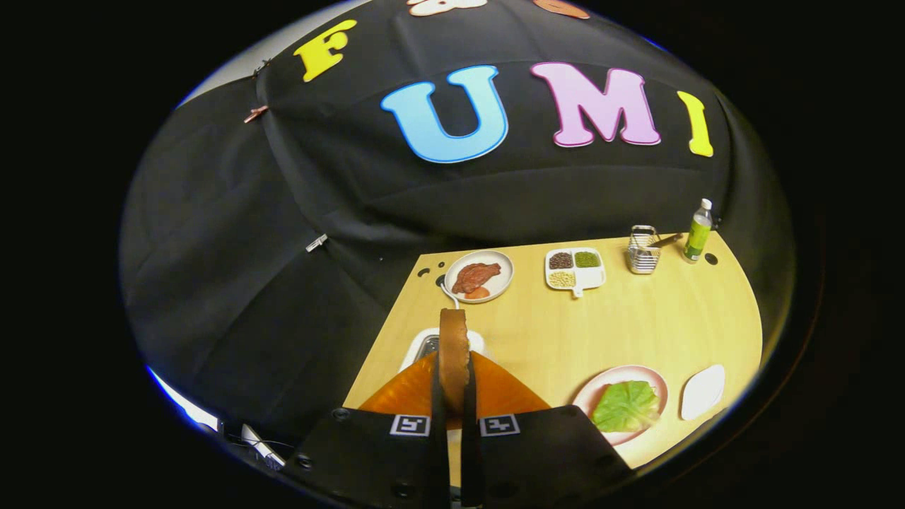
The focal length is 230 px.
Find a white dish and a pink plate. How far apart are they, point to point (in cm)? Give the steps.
White dish: pixel (488, 256), depth ≈ 70.1 cm
Pink plate: pixel (623, 373), depth ≈ 29.8 cm
Difference in the image plane ≈ 33.2 cm
Depth difference = 70.1 − 29.8 = 40.3 cm
Straight-line distance = √(difference in the image plane² + depth difference²) = √(33.2² + 40.3²) = 52.2 cm
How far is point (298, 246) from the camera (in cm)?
69.9
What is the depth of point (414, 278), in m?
0.758
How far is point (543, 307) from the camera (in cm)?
50.4
